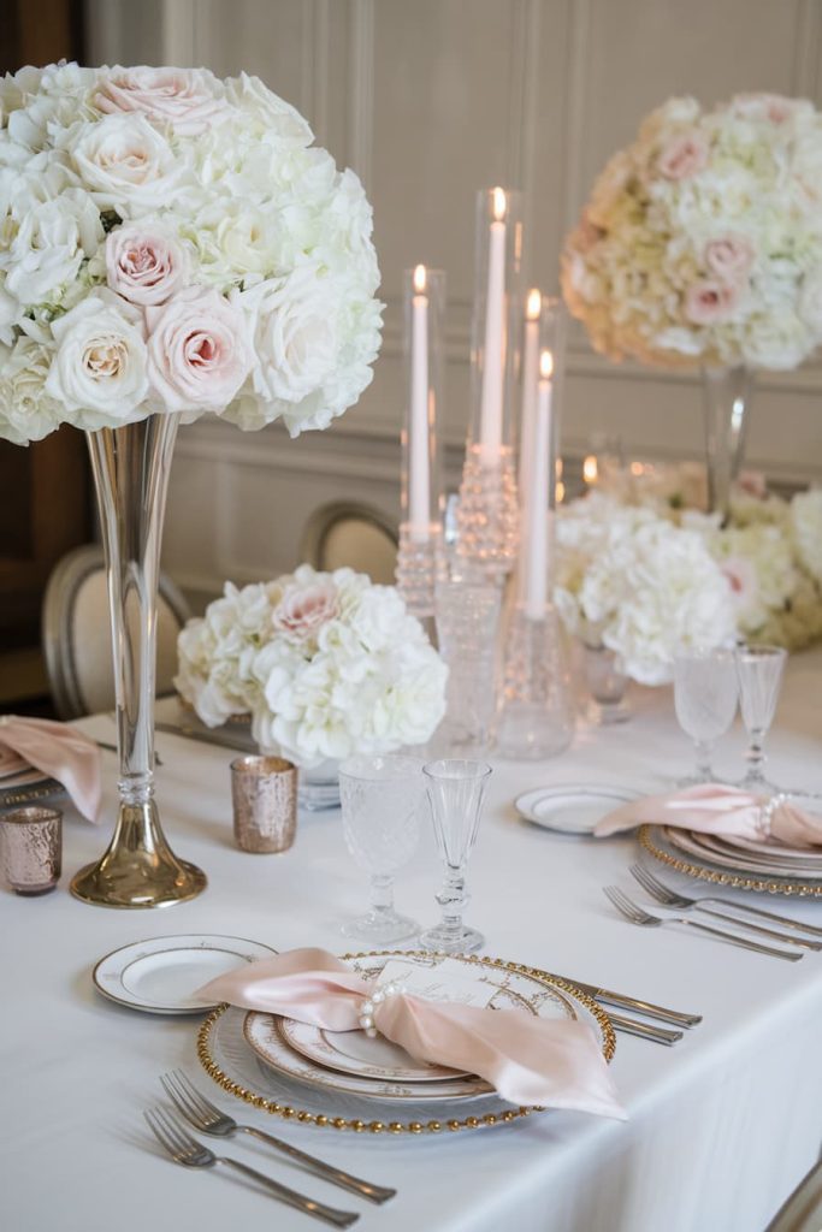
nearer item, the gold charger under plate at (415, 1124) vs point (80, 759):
the gold charger under plate at (415, 1124)
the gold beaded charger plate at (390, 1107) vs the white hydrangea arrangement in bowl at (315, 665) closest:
the gold beaded charger plate
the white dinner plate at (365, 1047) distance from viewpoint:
1.90 m
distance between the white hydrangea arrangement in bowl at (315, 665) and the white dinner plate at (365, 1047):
0.68 m
